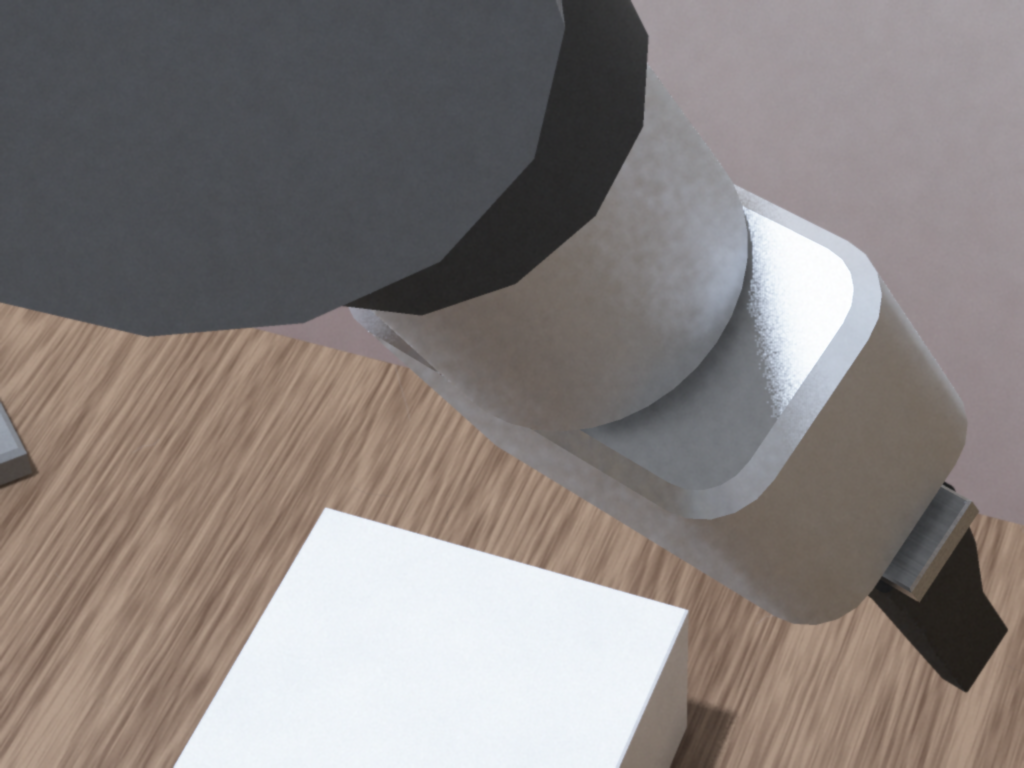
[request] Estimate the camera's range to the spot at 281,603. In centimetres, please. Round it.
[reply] 75
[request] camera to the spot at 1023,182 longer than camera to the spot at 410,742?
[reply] Yes
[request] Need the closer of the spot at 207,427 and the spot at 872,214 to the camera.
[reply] spot at 207,427
